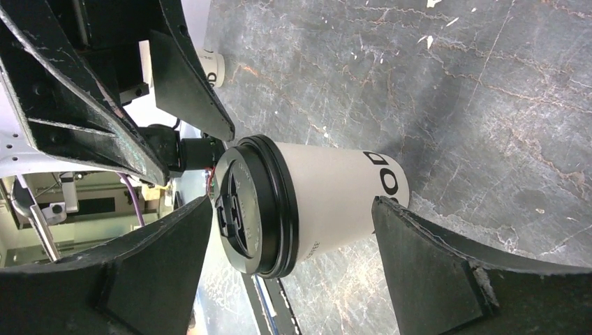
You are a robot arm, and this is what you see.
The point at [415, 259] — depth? 9.7 cm.
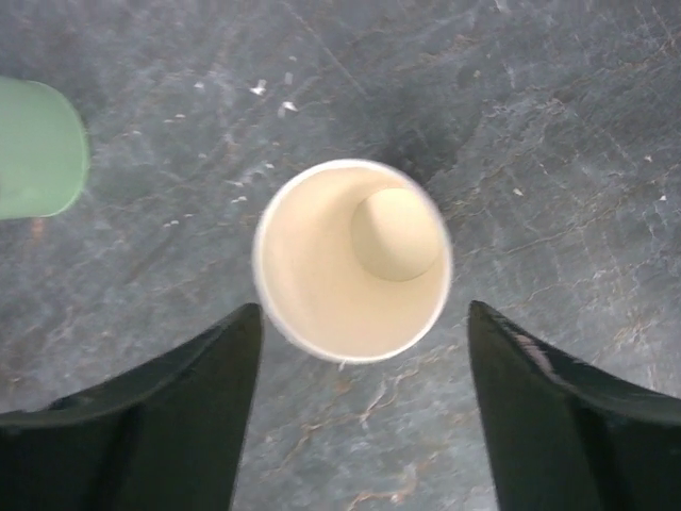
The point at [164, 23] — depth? 32.9 cm.
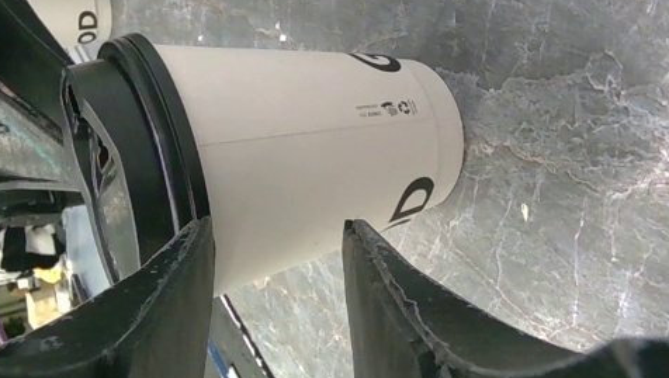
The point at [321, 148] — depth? 17.8 cm.
